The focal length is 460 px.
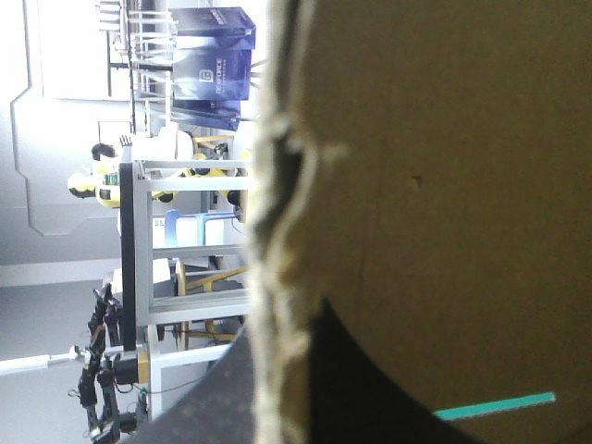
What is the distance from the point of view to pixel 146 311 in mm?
1944

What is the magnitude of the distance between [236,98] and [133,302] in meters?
1.158

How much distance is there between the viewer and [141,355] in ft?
6.311

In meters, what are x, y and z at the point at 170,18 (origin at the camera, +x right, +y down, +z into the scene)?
(-0.584, -0.870, 2.206)

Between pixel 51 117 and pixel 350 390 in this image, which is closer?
pixel 350 390

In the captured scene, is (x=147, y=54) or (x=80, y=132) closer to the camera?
(x=147, y=54)

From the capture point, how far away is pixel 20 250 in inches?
188.00

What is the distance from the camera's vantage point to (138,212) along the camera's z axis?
1805 mm

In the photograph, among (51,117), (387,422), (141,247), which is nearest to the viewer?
(387,422)

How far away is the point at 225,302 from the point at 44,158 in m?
3.343

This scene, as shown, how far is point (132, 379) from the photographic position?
74.64 inches

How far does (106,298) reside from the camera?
93.70 inches

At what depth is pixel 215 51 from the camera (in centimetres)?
226.1

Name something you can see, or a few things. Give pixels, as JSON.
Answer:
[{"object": "board", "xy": [443, 185]}]

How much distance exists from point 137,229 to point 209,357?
0.616 m

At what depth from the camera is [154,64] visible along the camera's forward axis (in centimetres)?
230.1

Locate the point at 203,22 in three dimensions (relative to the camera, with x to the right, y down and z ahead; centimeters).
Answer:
(-42.9, -84.9, 220.7)

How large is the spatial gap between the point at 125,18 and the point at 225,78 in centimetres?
53.8
